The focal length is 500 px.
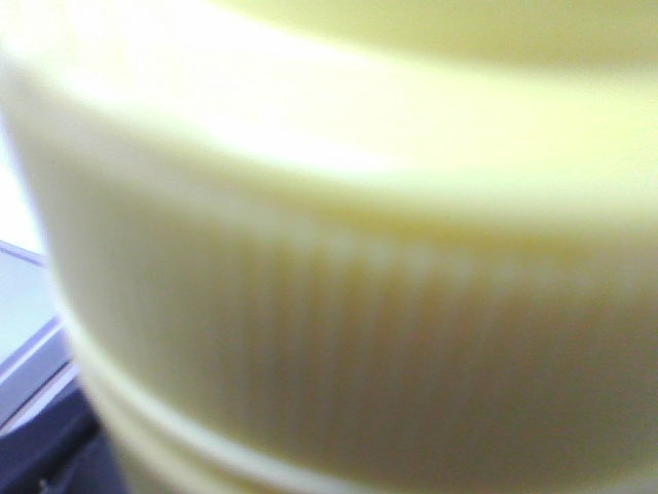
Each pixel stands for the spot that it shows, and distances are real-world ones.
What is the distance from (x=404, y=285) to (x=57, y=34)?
194 mm

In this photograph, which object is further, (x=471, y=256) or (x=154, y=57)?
(x=154, y=57)

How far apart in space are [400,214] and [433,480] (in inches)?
2.88

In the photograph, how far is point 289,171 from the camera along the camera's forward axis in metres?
0.166

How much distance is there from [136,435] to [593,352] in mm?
108

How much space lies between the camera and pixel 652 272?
141 millimetres

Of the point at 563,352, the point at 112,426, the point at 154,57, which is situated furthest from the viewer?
the point at 154,57

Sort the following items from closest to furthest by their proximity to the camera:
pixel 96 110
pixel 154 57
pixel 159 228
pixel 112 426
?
1. pixel 112 426
2. pixel 159 228
3. pixel 96 110
4. pixel 154 57

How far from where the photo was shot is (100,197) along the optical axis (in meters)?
0.164

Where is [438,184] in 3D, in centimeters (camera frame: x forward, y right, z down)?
(16.5, 3.7, -1.6)

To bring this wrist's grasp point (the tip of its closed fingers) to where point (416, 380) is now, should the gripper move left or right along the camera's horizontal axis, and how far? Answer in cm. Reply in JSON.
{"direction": "right", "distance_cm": 2.0}

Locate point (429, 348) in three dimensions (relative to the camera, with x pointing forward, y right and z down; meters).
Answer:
(0.132, 0.027, 0.030)

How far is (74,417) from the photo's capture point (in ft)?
0.269

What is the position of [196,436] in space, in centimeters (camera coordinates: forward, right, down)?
(13.1, -3.3, 5.2)

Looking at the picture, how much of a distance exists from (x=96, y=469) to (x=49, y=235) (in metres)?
0.117

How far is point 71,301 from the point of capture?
0.170 metres

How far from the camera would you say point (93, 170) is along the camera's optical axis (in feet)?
0.556

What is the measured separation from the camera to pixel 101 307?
15.7 cm

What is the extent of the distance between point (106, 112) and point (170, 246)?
0.225 ft

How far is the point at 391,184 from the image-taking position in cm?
16.3

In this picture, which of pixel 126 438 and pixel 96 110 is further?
pixel 96 110

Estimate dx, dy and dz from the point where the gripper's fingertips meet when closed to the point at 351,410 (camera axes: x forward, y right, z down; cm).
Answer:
(1.8, 0.4, 1.4)

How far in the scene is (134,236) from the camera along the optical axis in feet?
0.507

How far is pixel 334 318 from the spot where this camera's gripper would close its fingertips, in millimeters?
24

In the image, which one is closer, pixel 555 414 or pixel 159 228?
pixel 555 414

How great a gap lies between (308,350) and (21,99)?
0.152 metres

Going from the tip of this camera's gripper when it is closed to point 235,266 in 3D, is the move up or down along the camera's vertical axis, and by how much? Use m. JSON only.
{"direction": "up", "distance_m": 0.023}
